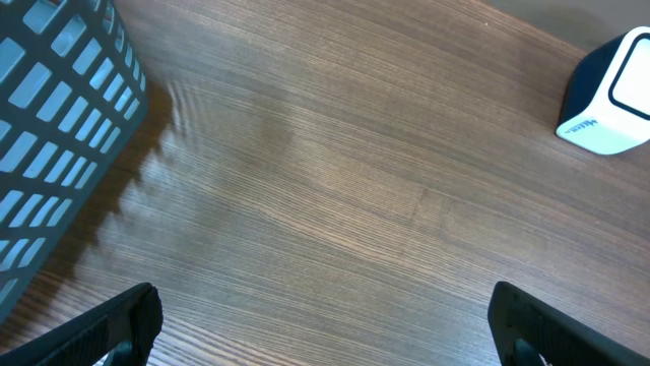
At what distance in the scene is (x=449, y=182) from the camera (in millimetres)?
390

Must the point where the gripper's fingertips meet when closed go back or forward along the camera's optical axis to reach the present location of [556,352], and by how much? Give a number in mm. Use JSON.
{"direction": "back", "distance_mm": 28}

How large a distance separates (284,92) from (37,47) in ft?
0.768

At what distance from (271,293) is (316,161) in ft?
0.485

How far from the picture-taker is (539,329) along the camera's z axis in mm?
72

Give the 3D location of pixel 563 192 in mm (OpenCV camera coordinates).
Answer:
(301, 11, 413)

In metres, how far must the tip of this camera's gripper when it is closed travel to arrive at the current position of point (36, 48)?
0.199

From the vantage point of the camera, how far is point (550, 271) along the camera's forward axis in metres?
0.391

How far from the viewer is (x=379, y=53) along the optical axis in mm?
407

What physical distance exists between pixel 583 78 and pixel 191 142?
47.9 centimetres

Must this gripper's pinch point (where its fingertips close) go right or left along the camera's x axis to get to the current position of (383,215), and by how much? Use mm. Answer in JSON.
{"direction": "right", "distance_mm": 66}

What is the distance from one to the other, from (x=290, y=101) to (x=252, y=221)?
142 mm

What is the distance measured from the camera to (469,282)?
0.373 m

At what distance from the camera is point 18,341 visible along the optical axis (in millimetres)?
295

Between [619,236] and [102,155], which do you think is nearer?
[102,155]

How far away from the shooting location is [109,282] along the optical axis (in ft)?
1.034

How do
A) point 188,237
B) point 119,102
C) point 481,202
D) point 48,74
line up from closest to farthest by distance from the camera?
point 48,74, point 119,102, point 188,237, point 481,202

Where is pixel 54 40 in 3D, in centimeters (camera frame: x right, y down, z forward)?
(-15.0, -8.0, 18.1)

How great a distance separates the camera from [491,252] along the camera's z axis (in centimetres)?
38.3

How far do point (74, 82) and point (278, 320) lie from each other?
0.867ft

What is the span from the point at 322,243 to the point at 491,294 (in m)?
0.203

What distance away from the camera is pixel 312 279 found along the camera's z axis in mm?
346

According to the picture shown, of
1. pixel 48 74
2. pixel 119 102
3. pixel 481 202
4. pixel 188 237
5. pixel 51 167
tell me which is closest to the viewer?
pixel 48 74

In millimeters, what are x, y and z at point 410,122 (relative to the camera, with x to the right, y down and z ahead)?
(103, -74, 396)

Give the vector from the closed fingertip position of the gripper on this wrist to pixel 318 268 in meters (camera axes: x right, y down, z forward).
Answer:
(-0.006, 0.056, 0.254)

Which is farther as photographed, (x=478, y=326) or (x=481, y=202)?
(x=481, y=202)

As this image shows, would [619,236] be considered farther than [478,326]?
Yes
